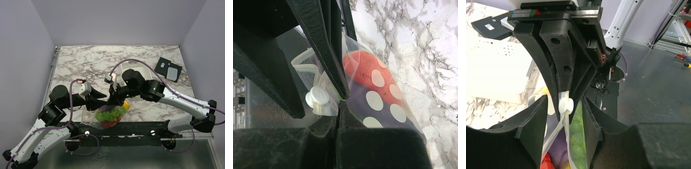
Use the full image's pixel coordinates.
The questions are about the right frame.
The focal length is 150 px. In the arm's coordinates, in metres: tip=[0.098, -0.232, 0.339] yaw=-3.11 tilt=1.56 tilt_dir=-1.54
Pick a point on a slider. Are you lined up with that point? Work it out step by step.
Slider: at (565, 105)
Where the gripper would land if it went straight down: (564, 103)
Offset right in the image ~ 0.002 m
Offset up in the image ~ -0.001 m
Image right, in the arm's axes = (cos(yaw), sin(yaw)) = (cos(-3.11), sin(-3.11)) = (-1.000, -0.032)
Image up, in the arm's axes = (-sin(yaw), cos(yaw)) = (0.032, -1.000)
Move = offset right * image right + offset up * image up = 0.002 * (-1.000, -0.032) + (-0.001) * (0.032, -1.000) = (-0.002, 0.001) m
New position = tip + move = (0.098, -0.232) + (-0.002, 0.001) = (0.096, -0.231) m
Distance to move = sqrt((-0.002)**2 + 0.001**2) = 0.002 m
Lined up (within 0.02 m)? 0.002 < 0.02, so yes
